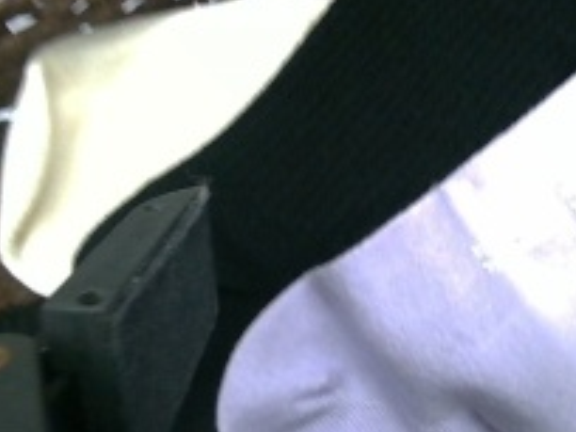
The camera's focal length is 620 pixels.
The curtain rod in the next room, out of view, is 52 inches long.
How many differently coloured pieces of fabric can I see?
There are three differently coloured pieces of fabric.
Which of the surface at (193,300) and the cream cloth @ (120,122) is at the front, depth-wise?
The surface at (193,300)
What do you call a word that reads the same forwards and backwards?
A palindrome
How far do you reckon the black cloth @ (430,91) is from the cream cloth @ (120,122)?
Around 7.8 centimeters
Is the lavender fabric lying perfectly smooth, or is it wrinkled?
It is wrinkled, with soft folds running through it.
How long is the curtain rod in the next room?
52 inches
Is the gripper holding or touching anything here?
The dark gripper finger is up against or just over the black fabric, but it isn't clearly gripping anything.
